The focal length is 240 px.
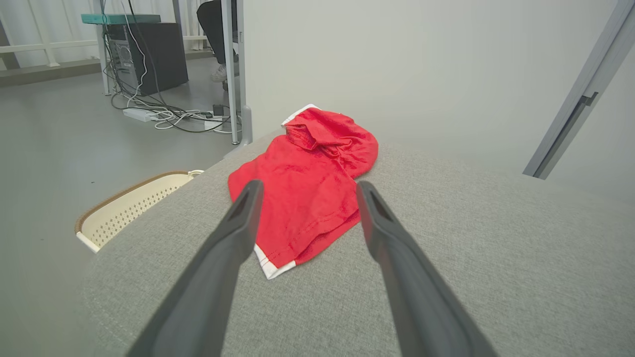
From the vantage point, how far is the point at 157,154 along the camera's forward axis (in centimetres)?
117.5

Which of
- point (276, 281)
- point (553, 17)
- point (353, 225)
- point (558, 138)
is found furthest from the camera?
point (558, 138)

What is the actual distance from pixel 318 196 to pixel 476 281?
0.180 metres

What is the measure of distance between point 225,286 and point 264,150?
14.90 inches

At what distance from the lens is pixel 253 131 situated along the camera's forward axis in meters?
1.046

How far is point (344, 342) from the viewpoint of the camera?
184 millimetres

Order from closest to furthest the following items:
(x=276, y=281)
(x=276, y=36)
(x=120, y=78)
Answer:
(x=276, y=281) < (x=276, y=36) < (x=120, y=78)

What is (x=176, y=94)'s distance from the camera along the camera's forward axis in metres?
1.780

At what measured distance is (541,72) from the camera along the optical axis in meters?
0.568

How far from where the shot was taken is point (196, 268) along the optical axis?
65mm

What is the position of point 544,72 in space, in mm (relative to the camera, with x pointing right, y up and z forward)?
(557, 244, 565)

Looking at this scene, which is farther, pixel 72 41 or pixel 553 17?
pixel 72 41

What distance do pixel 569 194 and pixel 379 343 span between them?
0.419 m

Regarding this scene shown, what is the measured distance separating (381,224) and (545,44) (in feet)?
2.514

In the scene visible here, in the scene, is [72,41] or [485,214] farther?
[72,41]

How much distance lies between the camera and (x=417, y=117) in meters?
0.740

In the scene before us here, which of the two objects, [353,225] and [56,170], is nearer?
[353,225]

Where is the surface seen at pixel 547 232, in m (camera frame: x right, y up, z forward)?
(0.280, -0.073, 0.283)

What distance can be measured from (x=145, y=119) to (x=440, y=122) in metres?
1.582

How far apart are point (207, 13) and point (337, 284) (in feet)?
6.258

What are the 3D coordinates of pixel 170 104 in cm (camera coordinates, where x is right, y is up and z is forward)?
(-101.2, 47.4, 168.2)

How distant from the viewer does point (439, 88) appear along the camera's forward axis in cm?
68.0

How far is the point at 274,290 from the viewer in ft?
0.701
